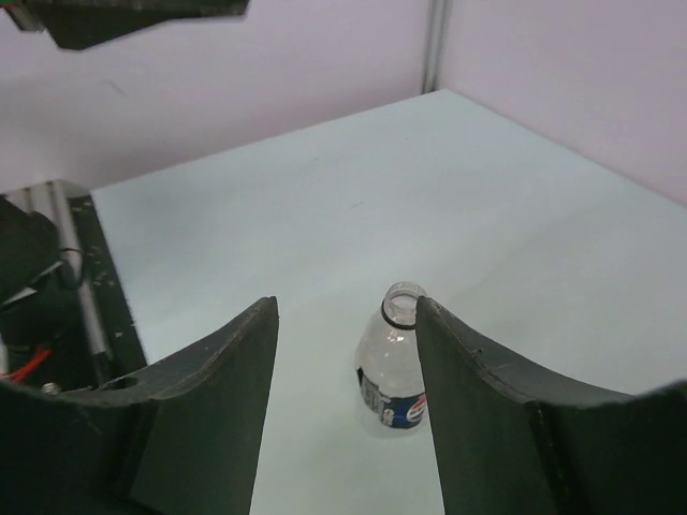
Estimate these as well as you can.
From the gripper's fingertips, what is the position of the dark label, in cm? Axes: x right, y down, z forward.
(3.8, 9.2, 15.1)
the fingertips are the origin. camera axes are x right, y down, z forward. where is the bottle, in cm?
(2.8, 5.1, 12.9)
